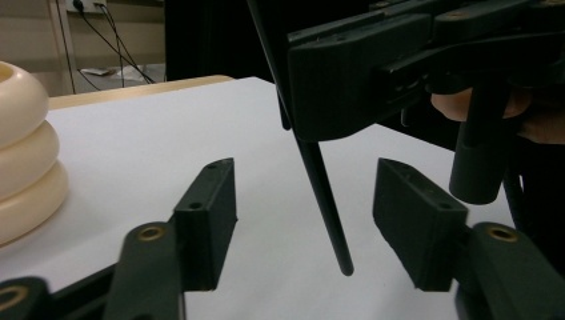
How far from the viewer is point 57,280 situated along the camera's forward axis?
0.566 feet

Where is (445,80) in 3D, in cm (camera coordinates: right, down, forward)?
(3.7, -1.8, 6.5)

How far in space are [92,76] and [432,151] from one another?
256.0cm

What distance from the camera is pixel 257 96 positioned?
0.520 m

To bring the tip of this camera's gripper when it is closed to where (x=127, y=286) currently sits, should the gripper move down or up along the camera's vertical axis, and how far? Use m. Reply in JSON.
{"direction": "down", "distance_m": 0.020}

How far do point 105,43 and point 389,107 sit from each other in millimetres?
1835

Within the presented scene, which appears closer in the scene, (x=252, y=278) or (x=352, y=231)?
(x=252, y=278)

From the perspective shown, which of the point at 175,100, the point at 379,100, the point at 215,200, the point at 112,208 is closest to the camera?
the point at 379,100

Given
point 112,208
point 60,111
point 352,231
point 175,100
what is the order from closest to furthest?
1. point 112,208
2. point 352,231
3. point 60,111
4. point 175,100

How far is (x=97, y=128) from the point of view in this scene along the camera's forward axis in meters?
0.332

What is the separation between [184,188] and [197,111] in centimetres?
18.6

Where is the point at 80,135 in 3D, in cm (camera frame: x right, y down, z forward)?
(-22.0, -2.7, 31.3)

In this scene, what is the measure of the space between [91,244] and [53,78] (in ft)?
5.864

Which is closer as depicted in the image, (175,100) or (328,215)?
(328,215)

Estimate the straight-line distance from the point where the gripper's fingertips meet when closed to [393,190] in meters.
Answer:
0.035

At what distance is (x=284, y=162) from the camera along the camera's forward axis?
341mm

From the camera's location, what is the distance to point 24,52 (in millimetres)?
1306

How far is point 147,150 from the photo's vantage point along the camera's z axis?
1.025 feet

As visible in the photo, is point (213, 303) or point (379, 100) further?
point (213, 303)

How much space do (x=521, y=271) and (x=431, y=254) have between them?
2.5 cm

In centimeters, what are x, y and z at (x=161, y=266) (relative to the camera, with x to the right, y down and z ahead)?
(-2.9, 2.5, 6.9)

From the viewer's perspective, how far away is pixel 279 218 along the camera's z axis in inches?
10.08

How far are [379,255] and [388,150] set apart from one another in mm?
211

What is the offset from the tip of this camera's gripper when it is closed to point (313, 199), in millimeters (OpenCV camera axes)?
(22, 31, 174)

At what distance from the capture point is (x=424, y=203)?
0.094 m

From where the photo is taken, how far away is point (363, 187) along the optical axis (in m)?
0.321

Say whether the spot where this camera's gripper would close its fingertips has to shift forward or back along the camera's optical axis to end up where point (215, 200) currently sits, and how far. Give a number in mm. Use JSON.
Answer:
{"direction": "back", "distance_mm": 20}
